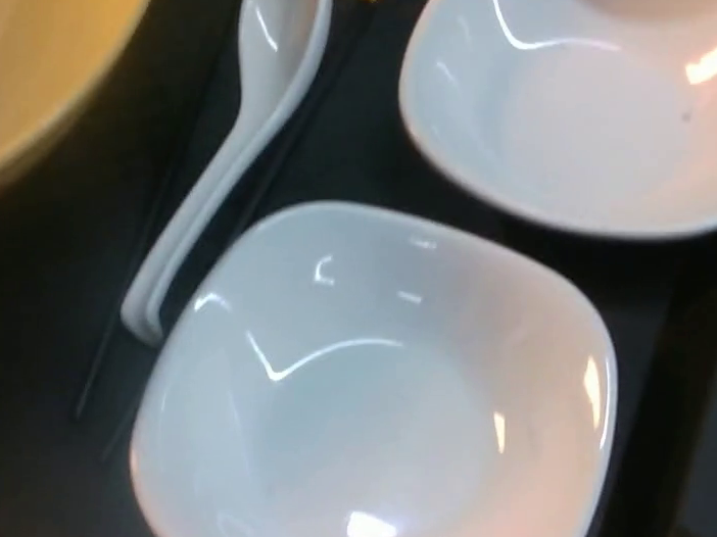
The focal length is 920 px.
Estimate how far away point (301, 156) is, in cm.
34.4
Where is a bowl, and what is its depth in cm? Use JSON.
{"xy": [374, 432], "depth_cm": 29.4}
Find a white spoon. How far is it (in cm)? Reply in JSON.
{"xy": [270, 97], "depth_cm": 33.8}
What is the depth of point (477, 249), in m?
0.291
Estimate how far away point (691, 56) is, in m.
0.347
